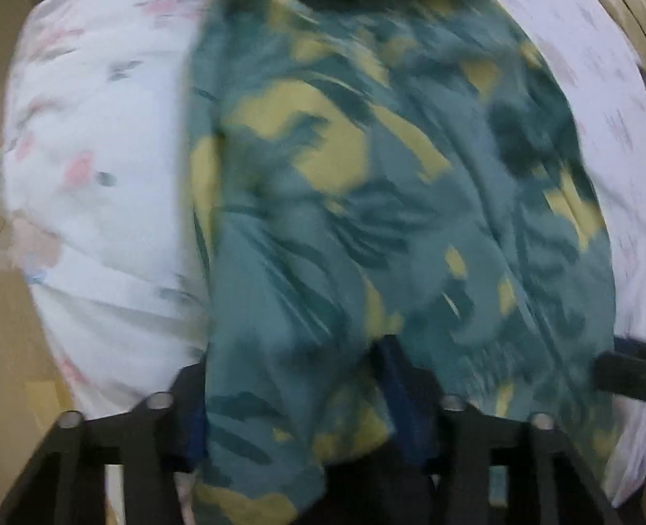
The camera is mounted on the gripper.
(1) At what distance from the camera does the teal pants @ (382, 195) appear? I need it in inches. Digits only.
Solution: 4.8
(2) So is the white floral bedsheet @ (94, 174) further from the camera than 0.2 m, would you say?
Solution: No.
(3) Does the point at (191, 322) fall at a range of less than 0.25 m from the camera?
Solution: Yes.
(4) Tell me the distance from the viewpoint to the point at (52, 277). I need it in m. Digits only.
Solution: 0.102
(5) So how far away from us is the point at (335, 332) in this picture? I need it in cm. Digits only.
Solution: 10.1
